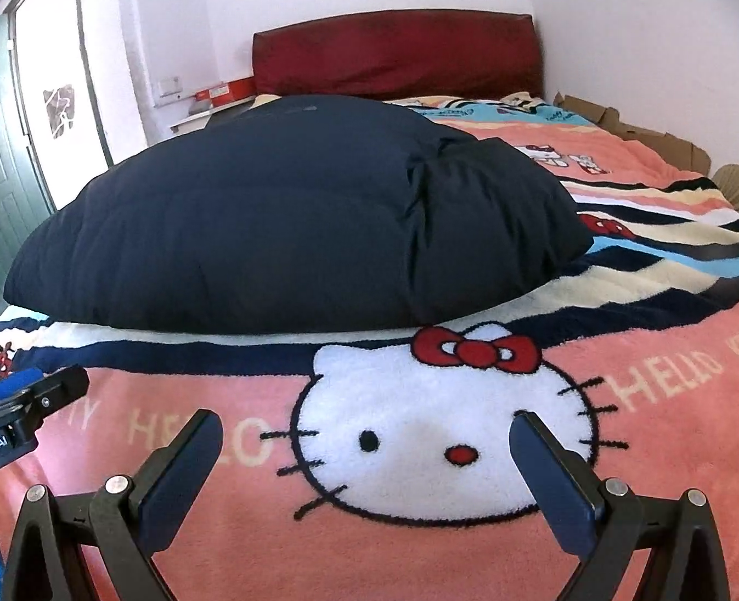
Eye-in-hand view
viewer distance to the spot at pixel (188, 397) - 0.188 meters
distance the spot at pixel (194, 454) to the headboard at (398, 59) - 1.747 meters
sensor-to-spot at pixel (194, 454) distance - 0.083 meters
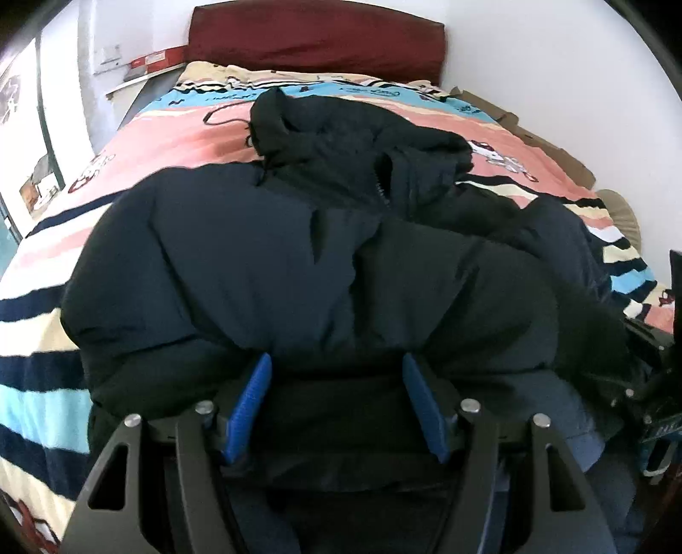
viewer distance to the bulky dark navy padded jacket at (298, 238) - 0.124 meters
distance the bulky dark navy padded jacket at (298, 238) to the spot at pixel (207, 270) - 0.046 meters
sensor-to-spot at pixel (330, 198) distance - 0.221 meters
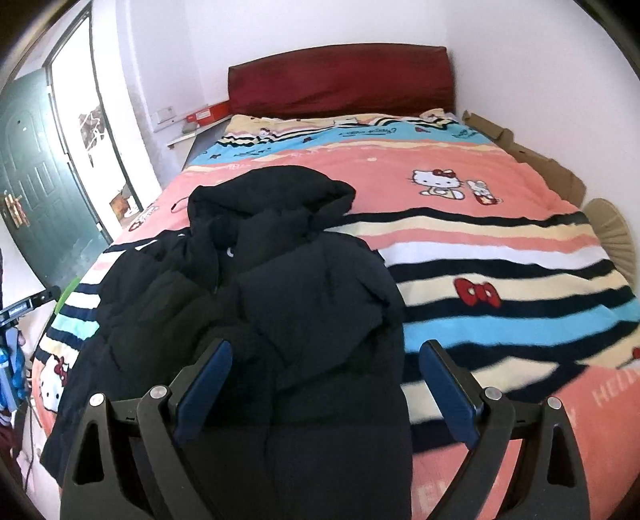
viewer distance to the bed at (499, 223) - 0.430 meters
distance the spot at pixel (344, 484) to the bed at (499, 223) - 0.536 meters
sensor-to-spot at pixel (352, 334) distance - 0.247 meters
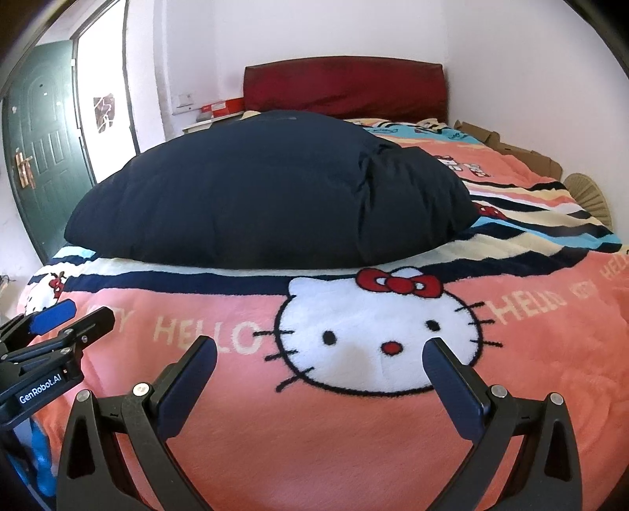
viewer distance to the spot at pixel (286, 374) - 0.146 meters
distance the spot at pixel (274, 105) to the spot at pixel (352, 227) - 1.685 meters
sensor-to-spot at pixel (253, 291) distance - 0.216 meters
